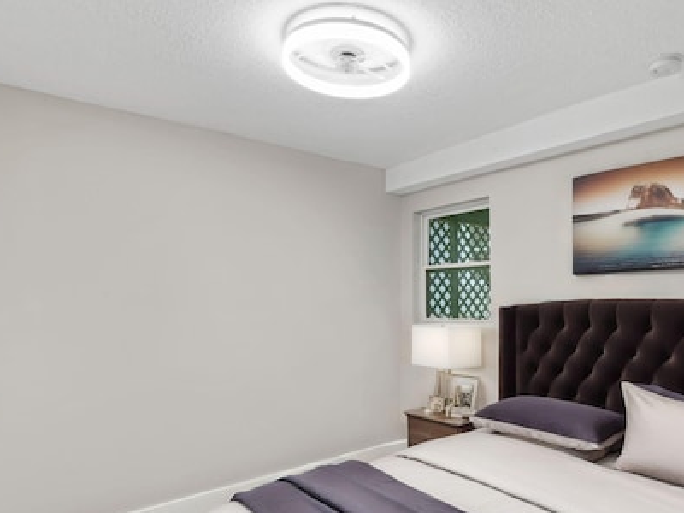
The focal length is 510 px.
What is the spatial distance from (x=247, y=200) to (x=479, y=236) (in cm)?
167

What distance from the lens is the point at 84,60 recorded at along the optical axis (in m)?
2.55

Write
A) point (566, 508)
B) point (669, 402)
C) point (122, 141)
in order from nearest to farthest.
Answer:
point (566, 508) < point (669, 402) < point (122, 141)

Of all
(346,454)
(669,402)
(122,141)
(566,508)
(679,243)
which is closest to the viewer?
(566,508)

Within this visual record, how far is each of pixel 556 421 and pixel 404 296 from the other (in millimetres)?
2019

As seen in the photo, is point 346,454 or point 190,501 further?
point 346,454

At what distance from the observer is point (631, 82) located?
246 centimetres

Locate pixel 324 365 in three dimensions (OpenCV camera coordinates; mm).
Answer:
(-117, 814, 3800)

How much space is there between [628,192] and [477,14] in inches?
54.1

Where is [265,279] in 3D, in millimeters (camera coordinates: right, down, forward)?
(-499, 168, 3601)

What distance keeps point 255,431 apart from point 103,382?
3.26ft

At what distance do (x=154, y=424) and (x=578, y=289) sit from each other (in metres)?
2.65

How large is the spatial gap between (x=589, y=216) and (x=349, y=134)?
5.23 ft

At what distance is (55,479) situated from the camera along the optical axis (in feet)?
9.31

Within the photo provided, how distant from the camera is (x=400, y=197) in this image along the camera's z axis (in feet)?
14.3

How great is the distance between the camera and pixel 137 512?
303 cm

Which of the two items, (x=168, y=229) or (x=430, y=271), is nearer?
(x=168, y=229)

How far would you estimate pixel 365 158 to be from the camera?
155 inches

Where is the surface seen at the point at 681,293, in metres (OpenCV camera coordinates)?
(1.74, 0.19, 2.39)

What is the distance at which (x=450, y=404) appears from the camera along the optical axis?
340 centimetres

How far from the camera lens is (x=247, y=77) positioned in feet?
8.69

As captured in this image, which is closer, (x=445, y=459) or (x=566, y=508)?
(x=566, y=508)

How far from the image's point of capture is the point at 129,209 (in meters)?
3.16
